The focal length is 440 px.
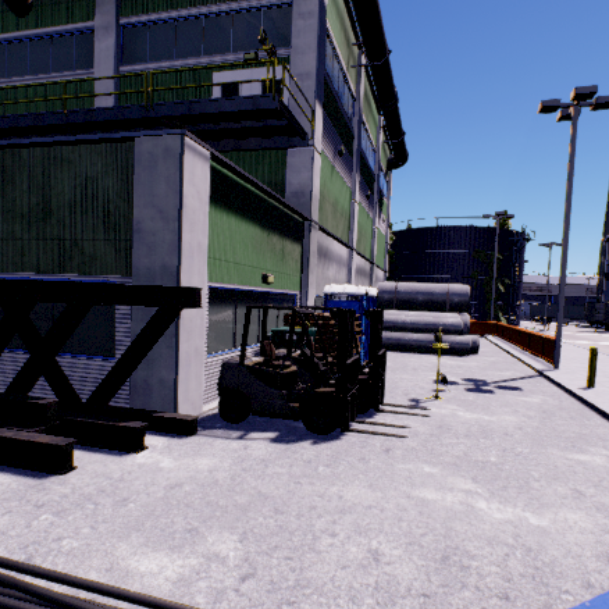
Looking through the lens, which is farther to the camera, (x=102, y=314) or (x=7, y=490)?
(x=102, y=314)

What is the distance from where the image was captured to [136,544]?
409 centimetres

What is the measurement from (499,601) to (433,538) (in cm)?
96

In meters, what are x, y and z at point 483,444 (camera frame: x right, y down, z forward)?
(3.09, 2.43, 7.47)

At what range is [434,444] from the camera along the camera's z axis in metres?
7.38

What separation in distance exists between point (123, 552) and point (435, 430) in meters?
5.93

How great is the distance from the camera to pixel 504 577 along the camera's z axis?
3716mm

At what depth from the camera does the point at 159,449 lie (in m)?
6.67

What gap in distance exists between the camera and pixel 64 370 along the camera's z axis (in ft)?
28.7

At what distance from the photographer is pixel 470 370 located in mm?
16278

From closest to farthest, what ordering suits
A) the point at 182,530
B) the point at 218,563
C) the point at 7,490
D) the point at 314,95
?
the point at 218,563, the point at 182,530, the point at 7,490, the point at 314,95

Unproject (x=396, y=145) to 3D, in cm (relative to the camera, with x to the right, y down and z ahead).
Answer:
(649, -1100, 3146)

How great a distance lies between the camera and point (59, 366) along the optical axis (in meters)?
8.27

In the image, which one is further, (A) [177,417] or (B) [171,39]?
(B) [171,39]

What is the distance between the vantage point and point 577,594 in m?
3.51

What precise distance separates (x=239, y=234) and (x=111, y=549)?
25.1 ft

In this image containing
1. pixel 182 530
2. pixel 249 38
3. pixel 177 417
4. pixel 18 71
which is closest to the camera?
pixel 182 530

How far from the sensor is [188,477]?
18.6ft

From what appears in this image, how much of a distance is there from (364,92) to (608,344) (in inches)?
1085

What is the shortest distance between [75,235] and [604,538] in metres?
9.36

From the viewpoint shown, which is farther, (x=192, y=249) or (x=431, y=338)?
(x=431, y=338)

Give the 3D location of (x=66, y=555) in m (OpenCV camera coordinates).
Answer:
(-2.10, 2.23, 3.89)

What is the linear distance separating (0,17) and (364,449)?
23.3 m
